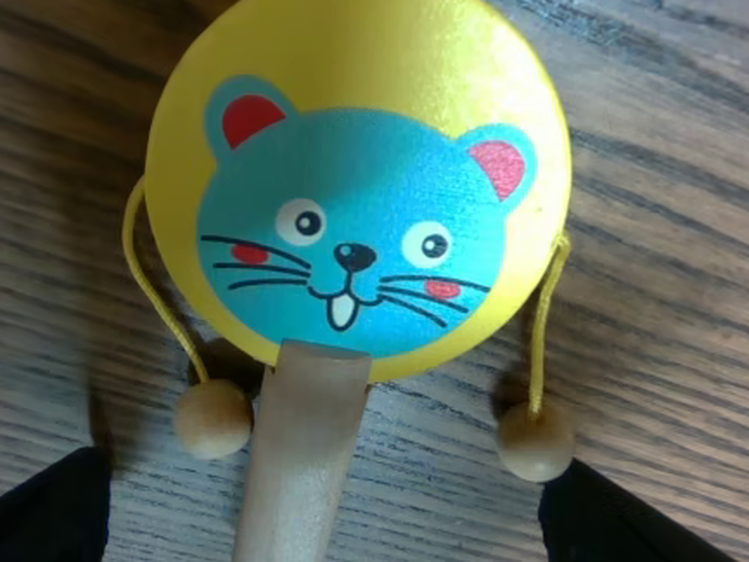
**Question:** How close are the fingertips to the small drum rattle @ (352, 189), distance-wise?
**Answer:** Roughly 54 millimeters.

